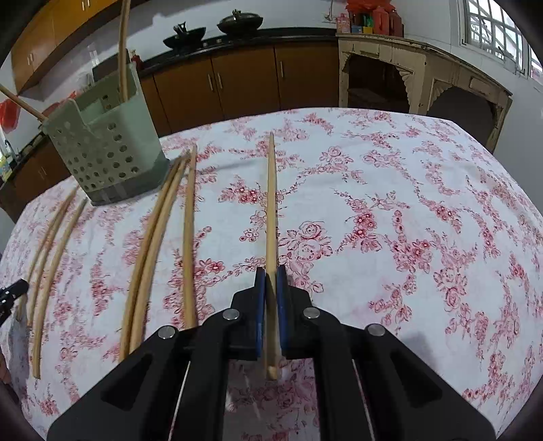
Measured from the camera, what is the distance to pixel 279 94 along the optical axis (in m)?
1.170

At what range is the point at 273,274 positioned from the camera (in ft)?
0.422

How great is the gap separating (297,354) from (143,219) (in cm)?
18.7

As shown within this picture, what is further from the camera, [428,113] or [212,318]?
[428,113]

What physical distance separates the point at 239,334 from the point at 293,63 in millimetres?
1385

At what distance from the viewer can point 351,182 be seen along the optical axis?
0.189m

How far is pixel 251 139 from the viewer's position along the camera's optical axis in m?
0.259

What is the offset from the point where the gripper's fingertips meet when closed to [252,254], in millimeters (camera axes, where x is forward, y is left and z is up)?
(17, 15, 13)

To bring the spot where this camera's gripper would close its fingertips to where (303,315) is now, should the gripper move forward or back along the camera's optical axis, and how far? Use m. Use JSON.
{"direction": "back", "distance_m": 0.051}

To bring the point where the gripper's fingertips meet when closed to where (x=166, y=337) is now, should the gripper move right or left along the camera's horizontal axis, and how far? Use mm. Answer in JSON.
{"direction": "left", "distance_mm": 40}

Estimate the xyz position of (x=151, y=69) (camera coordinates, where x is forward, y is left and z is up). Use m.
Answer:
(0.870, 0.733, 0.924)

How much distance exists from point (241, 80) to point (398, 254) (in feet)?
4.300

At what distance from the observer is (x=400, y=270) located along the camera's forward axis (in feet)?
0.408

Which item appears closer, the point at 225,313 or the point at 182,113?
the point at 225,313

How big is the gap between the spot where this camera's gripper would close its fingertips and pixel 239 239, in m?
0.043

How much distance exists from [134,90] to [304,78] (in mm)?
1265

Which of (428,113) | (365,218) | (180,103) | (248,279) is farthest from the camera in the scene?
(180,103)

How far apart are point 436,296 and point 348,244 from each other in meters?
0.080

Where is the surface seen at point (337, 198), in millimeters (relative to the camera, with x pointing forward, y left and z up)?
(176, -57, 19)

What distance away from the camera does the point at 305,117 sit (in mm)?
295

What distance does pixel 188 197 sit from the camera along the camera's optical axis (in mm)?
190

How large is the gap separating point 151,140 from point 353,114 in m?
0.304

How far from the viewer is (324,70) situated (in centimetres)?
105.4

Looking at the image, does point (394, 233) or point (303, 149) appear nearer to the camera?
point (394, 233)

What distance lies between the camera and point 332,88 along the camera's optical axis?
115.6cm

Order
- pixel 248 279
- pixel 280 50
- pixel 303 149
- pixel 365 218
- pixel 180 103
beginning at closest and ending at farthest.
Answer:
pixel 248 279 < pixel 365 218 < pixel 303 149 < pixel 280 50 < pixel 180 103

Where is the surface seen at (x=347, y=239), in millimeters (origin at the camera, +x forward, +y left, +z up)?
(147, -56, -14)
